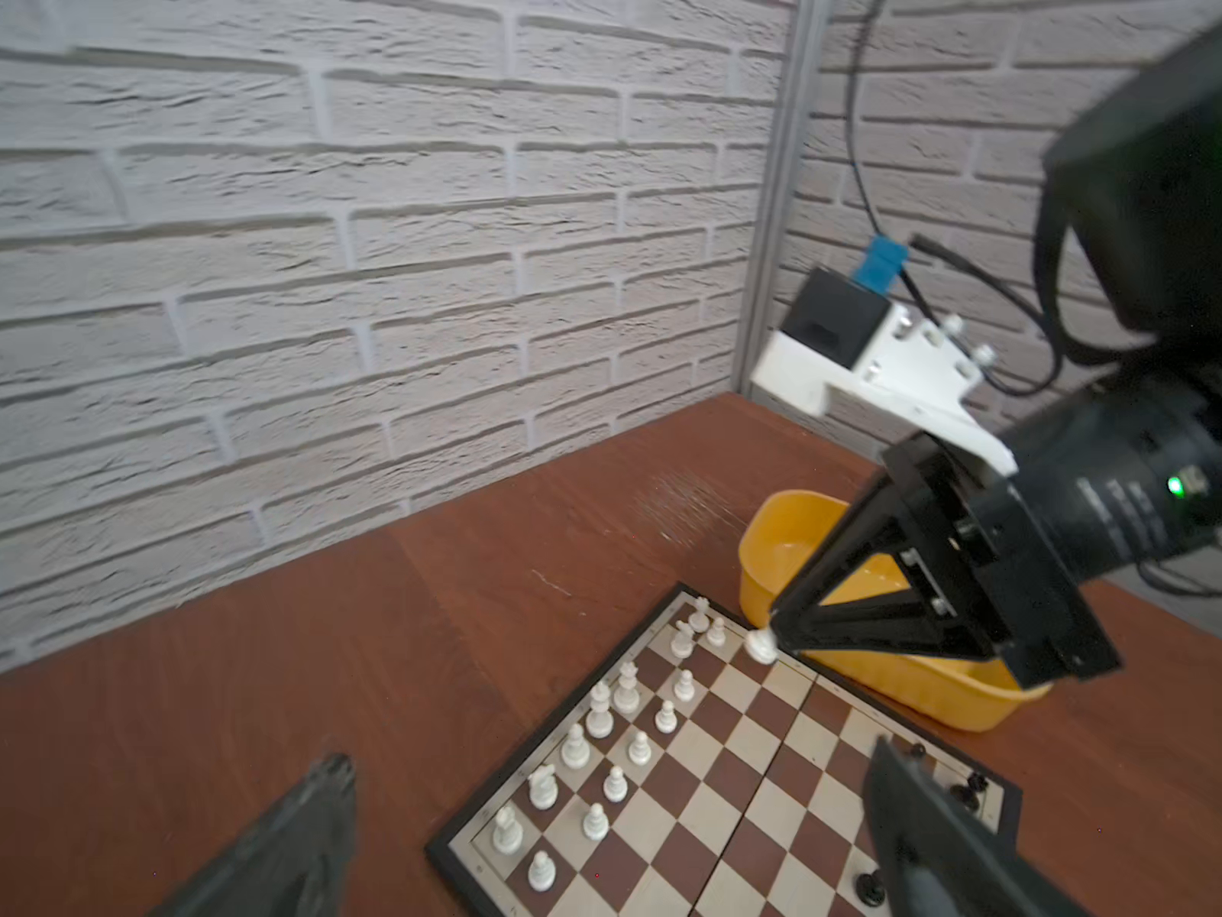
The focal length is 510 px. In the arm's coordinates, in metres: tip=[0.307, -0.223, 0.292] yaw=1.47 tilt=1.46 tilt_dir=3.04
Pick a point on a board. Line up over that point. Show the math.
Board: pixel (735, 835)
Where the gripper would land: below the image
Gap right in the image ≈ 0.087 m
Gap up in the image ≈ 0.109 m
Image right, in the arm's axes = (cos(yaw), sin(yaw)) = (cos(1.47), sin(1.47)) = (0.101, 0.995)
Image up, in the arm's axes = (-sin(yaw), cos(yaw)) = (-0.995, 0.101)
Move = gap right × image right + gap up × image up = 0.087 × (0.101, 0.995) + 0.109 × (-0.995, 0.101) = (-0.100, 0.098) m
Target = tip + move = (0.307, -0.223) + (-0.100, 0.098) = (0.207, -0.125) m
Distance to move = √((-0.100)² + 0.098²) = 0.140 m
Lined up before moving (within 0.02 m)? 0.140 ≥ 0.02, so no
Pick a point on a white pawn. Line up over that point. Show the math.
White pawn: pixel (593, 823)
Where the gripper would land: below the image
Gap right in the image ≈ -0.006 m
Gap up in the image ≈ 0.114 m
Image right, in the arm's axes = (cos(yaw), sin(yaw)) = (cos(1.47), sin(1.47)) = (0.101, 0.995)
Image up, in the arm's axes = (-sin(yaw), cos(yaw)) = (-0.995, 0.101)
Move = gap right × image right + gap up × image up = -0.006 × (0.101, 0.995) + 0.114 × (-0.995, 0.101) = (-0.114, 0.006) m
Target = tip + move = (0.307, -0.223) + (-0.114, 0.006) = (0.193, -0.217) m
Distance to move = √((-0.114)² + 0.006²) = 0.114 m
Lined up before moving (within 0.02 m)? 0.114 ≥ 0.02, so no
